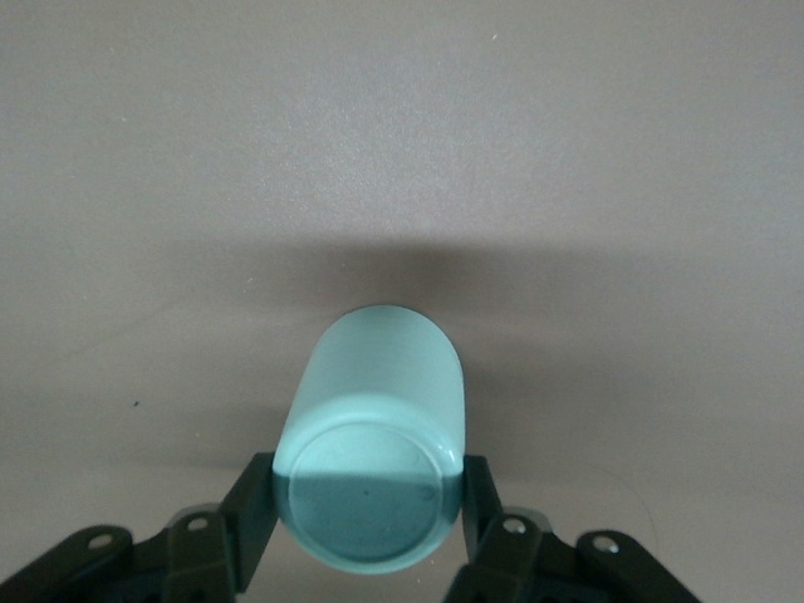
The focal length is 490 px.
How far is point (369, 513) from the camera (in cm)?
14.0
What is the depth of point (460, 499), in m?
0.143
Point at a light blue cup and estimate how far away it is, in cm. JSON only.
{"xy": [369, 451], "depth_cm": 13.7}
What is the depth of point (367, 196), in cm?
20.3
